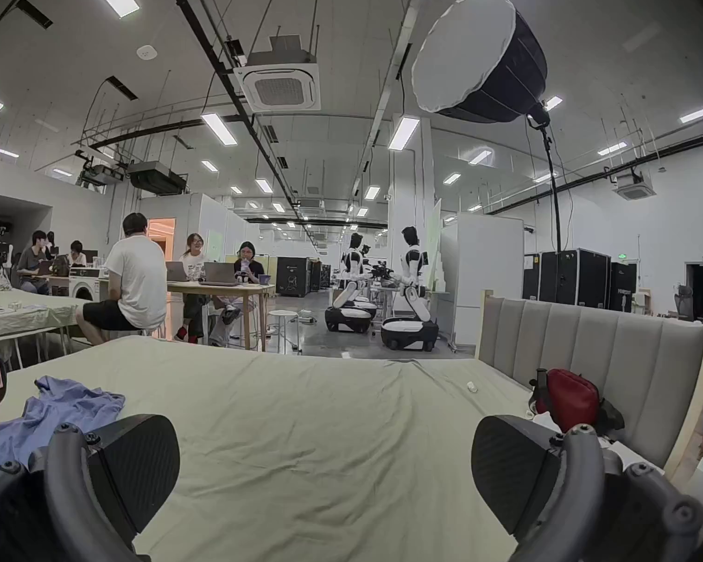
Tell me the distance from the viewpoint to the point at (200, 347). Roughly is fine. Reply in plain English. The range from the camera to the point at (200, 347) is 1.2 m.
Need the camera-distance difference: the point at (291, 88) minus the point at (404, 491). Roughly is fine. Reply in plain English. Behind the point at (404, 491), at a greater camera distance, sits the point at (291, 88), by 2.3 m.
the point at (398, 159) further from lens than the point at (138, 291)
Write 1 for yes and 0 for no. 1
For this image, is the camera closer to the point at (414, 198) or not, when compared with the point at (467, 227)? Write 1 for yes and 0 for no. 0
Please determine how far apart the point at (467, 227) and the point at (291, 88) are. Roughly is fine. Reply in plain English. A string stretched from the point at (467, 227) to the point at (291, 88) would measure 2.9 m.
